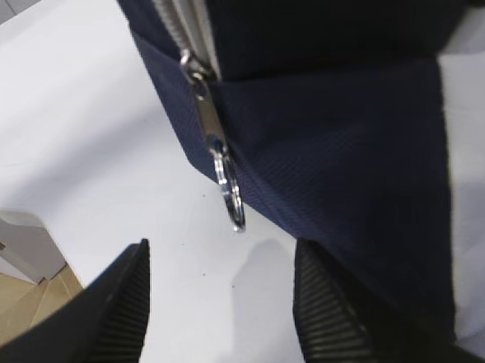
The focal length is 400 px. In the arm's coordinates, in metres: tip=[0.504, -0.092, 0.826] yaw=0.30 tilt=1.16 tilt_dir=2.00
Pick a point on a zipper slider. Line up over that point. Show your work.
Zipper slider: at (197, 73)
Going straight down, the gripper lands at: (253, 324)
Error right in the picture ~ 0.009 m (as if seen from straight overhead; perspective puts the point's pixel left of the landing spot)
Error up in the picture ~ 0.029 m
Picture right, in the arm's axes = (cos(yaw), sin(yaw)) = (cos(0.30), sin(0.30)) = (0.955, 0.296)
Picture up, in the arm's axes = (-sin(yaw), cos(yaw)) = (-0.296, 0.955)
Move = error right * picture right + error up * picture up = 0.009 * (0.955, 0.296) + 0.029 * (-0.296, 0.955) = (0.000, 0.030) m
New position = tip + move = (0.504, -0.092) + (0.000, 0.030) = (0.504, -0.062) m
Distance to move = sqrt(0.000**2 + 0.030**2) = 0.030 m
Already lined up (within 0.02 m)? 0.030 >= 0.02, so no
